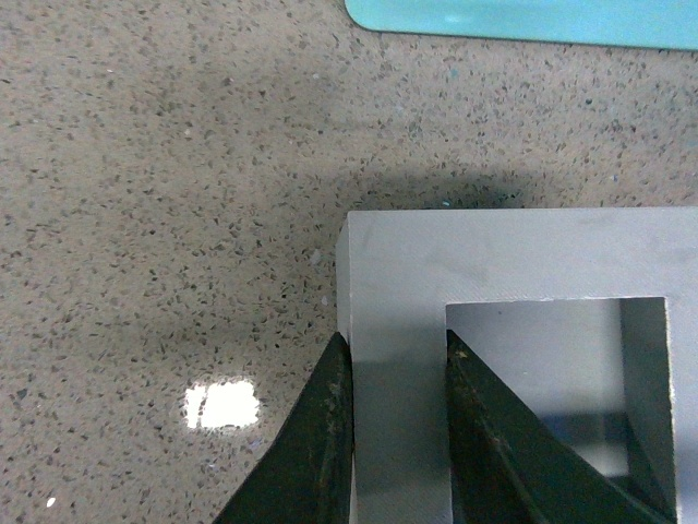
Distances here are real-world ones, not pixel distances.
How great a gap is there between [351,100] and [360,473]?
0.140 metres

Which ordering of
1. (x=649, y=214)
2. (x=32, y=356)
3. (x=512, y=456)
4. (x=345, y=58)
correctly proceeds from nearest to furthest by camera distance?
(x=512, y=456), (x=649, y=214), (x=32, y=356), (x=345, y=58)

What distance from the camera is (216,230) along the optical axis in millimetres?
166

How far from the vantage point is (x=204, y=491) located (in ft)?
0.525

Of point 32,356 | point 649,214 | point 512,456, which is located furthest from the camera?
point 32,356

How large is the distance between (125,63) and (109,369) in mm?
115

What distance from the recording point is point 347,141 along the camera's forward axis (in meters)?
0.174

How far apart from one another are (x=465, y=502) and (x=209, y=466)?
0.109 m

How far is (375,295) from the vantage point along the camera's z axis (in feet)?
0.291

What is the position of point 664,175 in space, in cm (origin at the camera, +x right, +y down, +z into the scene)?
(14.2, -4.2, 19.4)

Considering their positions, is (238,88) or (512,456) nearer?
(512,456)

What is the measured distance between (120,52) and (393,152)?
0.111m

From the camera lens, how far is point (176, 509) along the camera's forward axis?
0.520 feet

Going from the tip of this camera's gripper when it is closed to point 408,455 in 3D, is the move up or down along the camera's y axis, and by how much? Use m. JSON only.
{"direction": "down", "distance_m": 0.019}

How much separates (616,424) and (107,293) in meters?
0.167

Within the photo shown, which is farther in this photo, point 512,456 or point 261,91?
point 261,91

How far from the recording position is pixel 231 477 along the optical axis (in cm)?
16.2

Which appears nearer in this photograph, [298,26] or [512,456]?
[512,456]

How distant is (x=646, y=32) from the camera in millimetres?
189

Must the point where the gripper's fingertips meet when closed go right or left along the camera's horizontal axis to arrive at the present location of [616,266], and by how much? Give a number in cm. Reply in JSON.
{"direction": "right", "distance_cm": 4.9}

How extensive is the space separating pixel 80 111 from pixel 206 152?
4.8 centimetres

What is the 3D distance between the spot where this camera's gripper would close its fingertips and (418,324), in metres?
0.015

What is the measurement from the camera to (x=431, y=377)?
0.088 meters

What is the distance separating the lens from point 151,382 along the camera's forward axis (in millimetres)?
160

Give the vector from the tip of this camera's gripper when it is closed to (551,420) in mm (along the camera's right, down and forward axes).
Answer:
(41, 20, 7)

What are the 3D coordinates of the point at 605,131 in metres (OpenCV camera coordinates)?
(0.114, -0.061, 0.190)

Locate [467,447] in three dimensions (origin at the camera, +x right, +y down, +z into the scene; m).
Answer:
(0.022, 0.034, 0.082)
